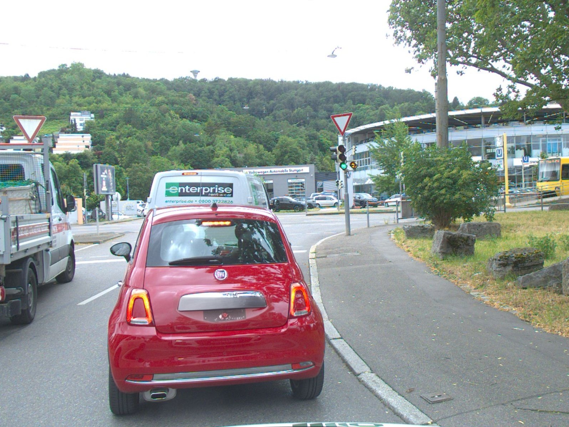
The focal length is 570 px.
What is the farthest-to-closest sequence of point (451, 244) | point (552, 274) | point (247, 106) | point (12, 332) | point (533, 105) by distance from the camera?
point (247, 106) → point (533, 105) → point (451, 244) → point (552, 274) → point (12, 332)

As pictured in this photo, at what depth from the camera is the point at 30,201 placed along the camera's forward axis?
8.10m

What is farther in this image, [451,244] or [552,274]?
[451,244]

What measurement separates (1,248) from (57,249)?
10.7 feet

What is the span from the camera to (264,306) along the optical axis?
403 cm

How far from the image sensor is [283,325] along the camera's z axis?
13.4 feet

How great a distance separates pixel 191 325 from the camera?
3941 millimetres

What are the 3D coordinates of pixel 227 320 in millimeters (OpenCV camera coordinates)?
(-392, 704, 3993)

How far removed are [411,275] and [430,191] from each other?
8.43 m

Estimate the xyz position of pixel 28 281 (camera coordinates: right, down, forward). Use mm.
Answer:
(-3146, 800, 7201)

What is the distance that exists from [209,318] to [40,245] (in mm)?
4788

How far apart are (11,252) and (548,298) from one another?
21.3 feet

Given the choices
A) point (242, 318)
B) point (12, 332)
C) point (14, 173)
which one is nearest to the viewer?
point (242, 318)

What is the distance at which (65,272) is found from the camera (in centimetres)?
1060

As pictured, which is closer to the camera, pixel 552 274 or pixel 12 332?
pixel 12 332

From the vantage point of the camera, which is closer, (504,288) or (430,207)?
(504,288)

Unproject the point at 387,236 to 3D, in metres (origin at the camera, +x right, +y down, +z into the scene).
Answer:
(3.14, 0.67, 17.34)

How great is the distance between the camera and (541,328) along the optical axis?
240 inches

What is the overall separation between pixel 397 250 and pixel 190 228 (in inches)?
386

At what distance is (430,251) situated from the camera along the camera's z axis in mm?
12508

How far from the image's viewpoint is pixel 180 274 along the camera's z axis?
163 inches

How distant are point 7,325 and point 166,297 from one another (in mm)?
3386

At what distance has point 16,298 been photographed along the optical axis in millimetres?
6954
